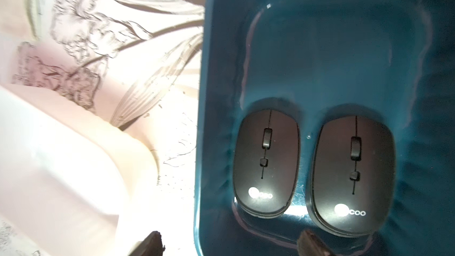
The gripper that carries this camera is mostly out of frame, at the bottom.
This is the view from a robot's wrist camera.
[request] lateral offset of the black mouse at (267,141) from the gripper fingers? No need to be exact. Tell me briefly.
[reply] My estimate is 3 centimeters to the right.
[request] camera view, up or down, to get the fingers pointed at the black mouse at (267,141)
Tell me briefly.
[reply] That's a move up.
[request] Teleop check — nudging the hand 10 centimeters forward, would it still be short of the black mouse at (267,141)? (Y/N)
[reply] N
